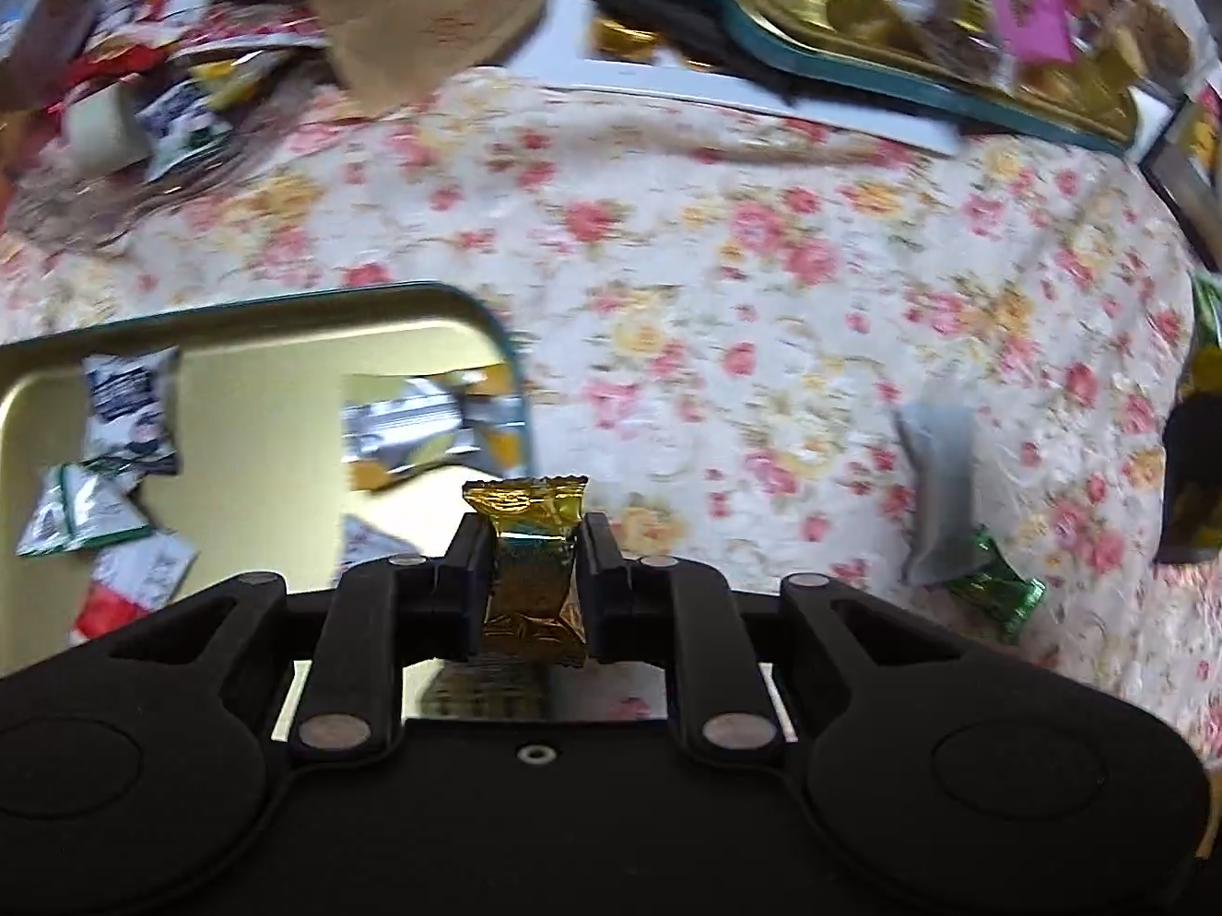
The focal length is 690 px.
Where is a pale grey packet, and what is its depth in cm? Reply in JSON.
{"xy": [937, 487], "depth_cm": 25.7}
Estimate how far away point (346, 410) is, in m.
0.275
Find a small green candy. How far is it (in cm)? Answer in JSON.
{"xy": [994, 589], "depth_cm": 24.2}
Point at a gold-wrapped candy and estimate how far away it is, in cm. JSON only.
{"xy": [529, 562], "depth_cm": 14.1}
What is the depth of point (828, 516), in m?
0.271
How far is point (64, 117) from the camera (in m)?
0.302
